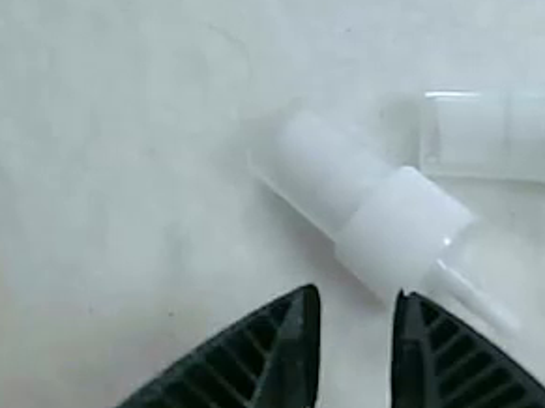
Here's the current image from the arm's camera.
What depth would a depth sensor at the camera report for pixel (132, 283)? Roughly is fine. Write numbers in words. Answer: Eighteen centimetres
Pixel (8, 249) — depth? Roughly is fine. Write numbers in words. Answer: Nineteen centimetres
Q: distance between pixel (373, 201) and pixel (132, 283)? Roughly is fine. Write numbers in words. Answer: Six centimetres
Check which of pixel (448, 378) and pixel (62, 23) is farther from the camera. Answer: Pixel (62, 23)
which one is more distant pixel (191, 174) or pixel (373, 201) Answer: Pixel (191, 174)
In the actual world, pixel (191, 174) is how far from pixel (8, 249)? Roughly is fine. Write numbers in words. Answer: Four centimetres
